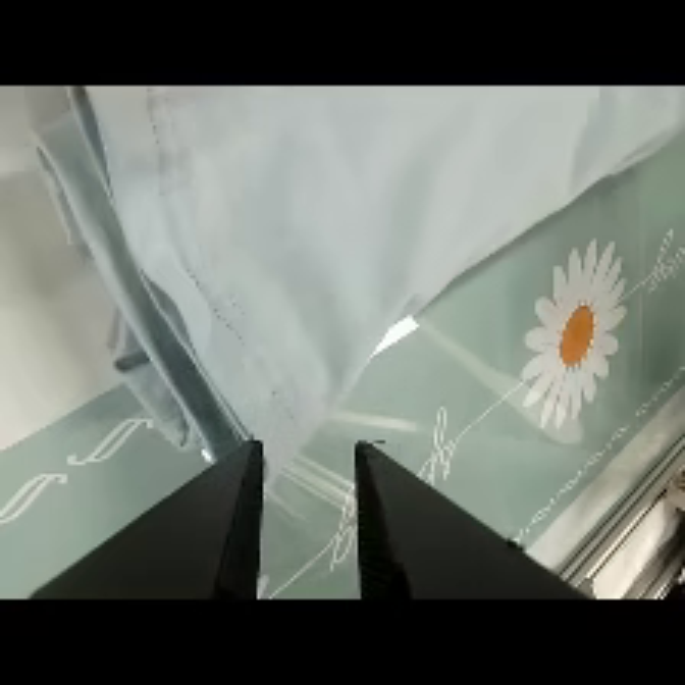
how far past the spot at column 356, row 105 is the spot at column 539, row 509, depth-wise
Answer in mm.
Approximately 201 millimeters.
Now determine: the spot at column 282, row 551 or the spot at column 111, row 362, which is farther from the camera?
The spot at column 282, row 551.
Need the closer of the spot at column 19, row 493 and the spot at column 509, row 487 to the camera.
The spot at column 19, row 493.
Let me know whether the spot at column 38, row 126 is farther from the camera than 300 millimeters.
No.
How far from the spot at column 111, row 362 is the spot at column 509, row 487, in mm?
Approximately 288 millimeters.
